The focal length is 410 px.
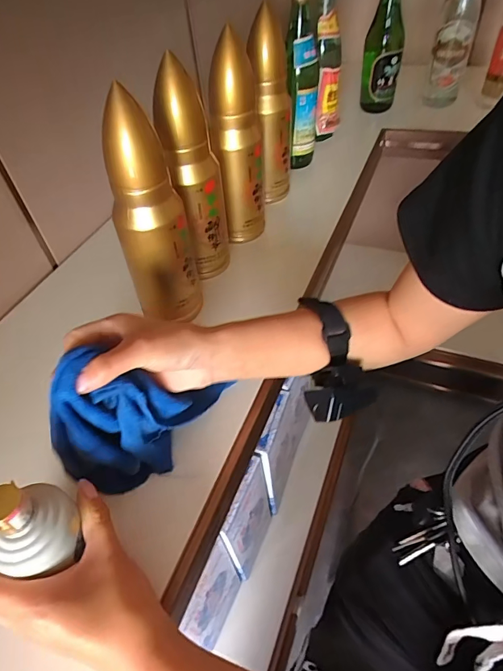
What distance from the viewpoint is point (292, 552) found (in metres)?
0.806

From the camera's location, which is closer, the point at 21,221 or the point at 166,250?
the point at 166,250

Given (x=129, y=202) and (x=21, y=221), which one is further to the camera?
(x=21, y=221)

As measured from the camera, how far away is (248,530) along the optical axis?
65.6 centimetres

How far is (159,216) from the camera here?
1.269ft

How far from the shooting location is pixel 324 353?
1.215ft

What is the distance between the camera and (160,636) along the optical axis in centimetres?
24.8

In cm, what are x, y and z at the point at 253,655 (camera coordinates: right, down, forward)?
(0.3, 53.8, 69.8)

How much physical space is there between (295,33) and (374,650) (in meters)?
0.767

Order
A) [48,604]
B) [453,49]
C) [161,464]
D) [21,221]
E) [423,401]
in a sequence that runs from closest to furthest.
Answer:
[48,604], [161,464], [21,221], [453,49], [423,401]

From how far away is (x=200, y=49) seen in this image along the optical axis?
0.907 metres

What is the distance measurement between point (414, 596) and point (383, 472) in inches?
26.97

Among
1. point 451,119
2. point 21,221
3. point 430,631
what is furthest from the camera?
point 451,119

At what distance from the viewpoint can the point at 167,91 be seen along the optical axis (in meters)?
0.399

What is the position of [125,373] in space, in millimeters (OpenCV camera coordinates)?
(-92, 27, 297)

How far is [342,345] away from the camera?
374 millimetres

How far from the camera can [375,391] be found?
39.7 cm

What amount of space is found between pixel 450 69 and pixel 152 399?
0.846 metres

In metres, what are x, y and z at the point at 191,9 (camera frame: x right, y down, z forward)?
(-0.113, -0.619, 0.767)

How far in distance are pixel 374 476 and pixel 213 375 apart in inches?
34.03

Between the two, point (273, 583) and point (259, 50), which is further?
point (273, 583)

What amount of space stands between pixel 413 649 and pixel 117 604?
313mm

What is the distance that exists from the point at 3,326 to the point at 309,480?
64.0 centimetres
